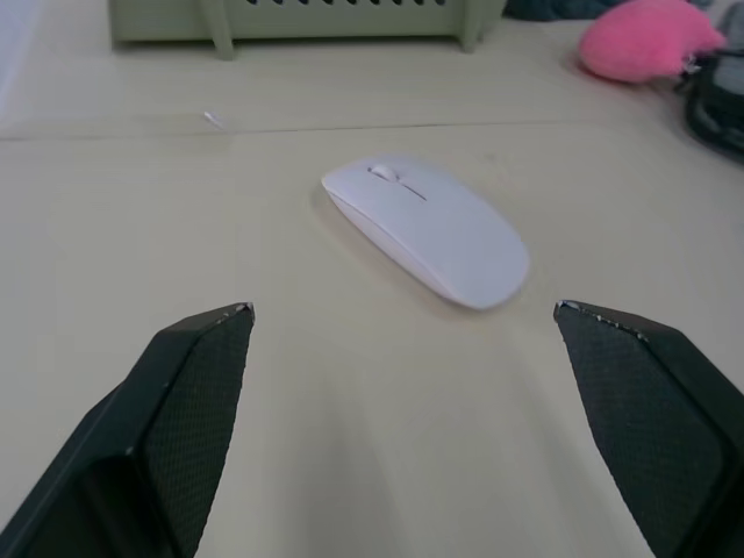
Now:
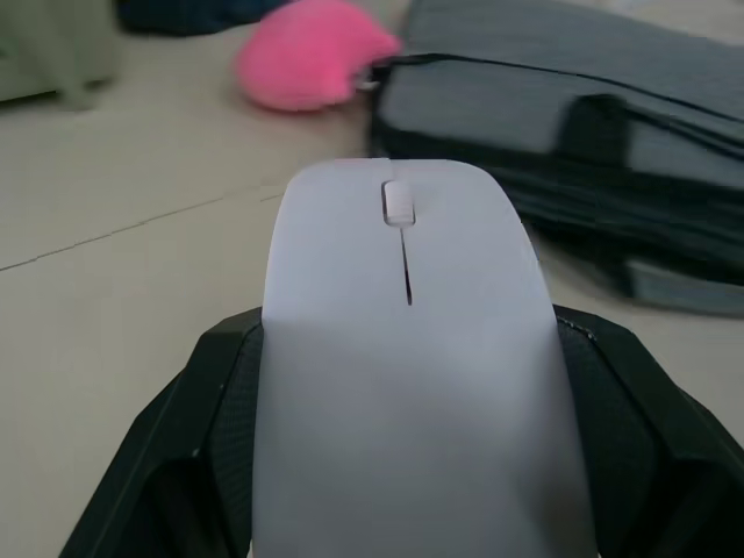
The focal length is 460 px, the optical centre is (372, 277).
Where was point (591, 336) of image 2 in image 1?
on the gripper
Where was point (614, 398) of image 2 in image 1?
on the gripper
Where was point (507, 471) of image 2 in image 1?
out of view
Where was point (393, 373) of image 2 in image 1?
out of view
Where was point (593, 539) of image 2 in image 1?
on the gripper
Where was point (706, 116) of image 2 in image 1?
out of view
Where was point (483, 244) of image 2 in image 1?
out of view
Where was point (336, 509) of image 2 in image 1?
out of view
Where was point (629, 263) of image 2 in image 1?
out of view
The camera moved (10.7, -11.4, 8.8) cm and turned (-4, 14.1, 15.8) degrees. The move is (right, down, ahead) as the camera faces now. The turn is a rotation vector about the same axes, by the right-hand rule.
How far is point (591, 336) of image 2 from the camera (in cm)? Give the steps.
Match in image 1: it moves with the camera, so can't triangulate
Depth ≈ 7.6 cm
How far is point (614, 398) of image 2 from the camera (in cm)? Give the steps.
Match in image 1: it moves with the camera, so can't triangulate
Depth ≈ 6.6 cm
